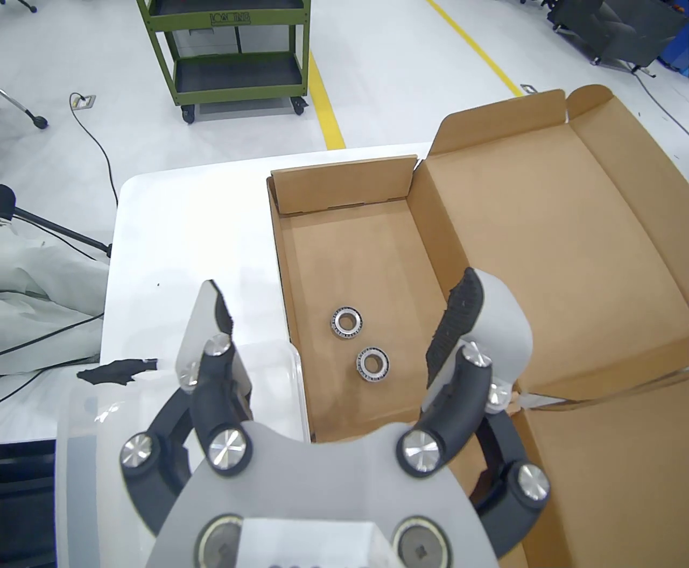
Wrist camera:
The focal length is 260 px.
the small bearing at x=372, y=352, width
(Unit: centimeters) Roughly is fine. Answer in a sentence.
The width across the small bearing at x=372, y=352 works out to 4 cm.
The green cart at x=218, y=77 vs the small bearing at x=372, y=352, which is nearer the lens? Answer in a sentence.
Comparing the green cart at x=218, y=77 with the small bearing at x=372, y=352, the nearer to the camera is the small bearing.
